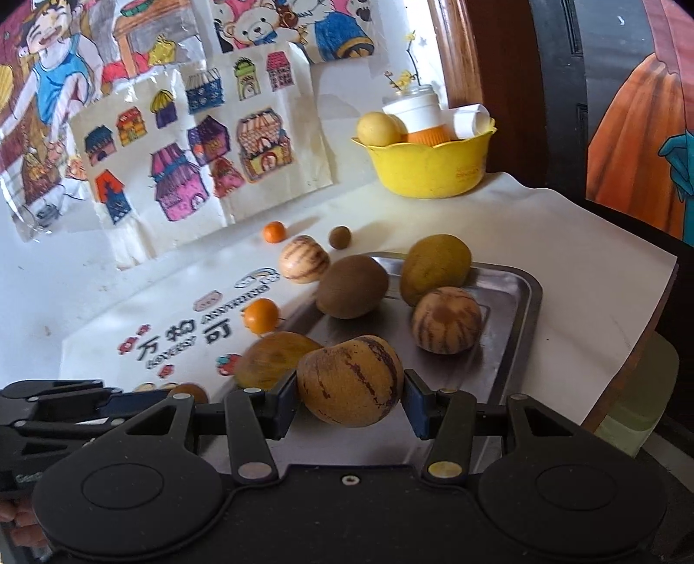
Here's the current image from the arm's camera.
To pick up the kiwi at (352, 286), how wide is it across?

0.053 m

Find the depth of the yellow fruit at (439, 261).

0.249 m

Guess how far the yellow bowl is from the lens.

0.386 m

